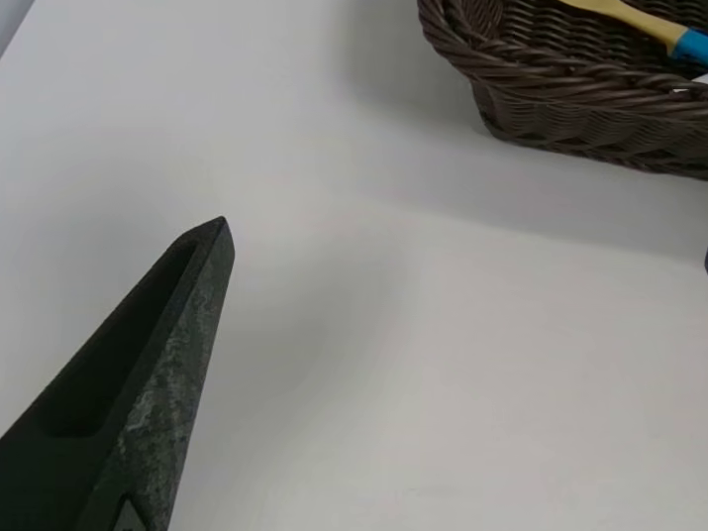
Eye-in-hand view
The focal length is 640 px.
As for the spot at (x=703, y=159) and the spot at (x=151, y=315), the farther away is the spot at (x=703, y=159).
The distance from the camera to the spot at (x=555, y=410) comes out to 28 cm.
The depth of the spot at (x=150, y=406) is 8 cm.
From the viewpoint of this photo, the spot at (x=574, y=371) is 28 cm away.
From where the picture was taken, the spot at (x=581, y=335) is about 29 cm away.
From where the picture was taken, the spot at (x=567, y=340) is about 29 cm away.
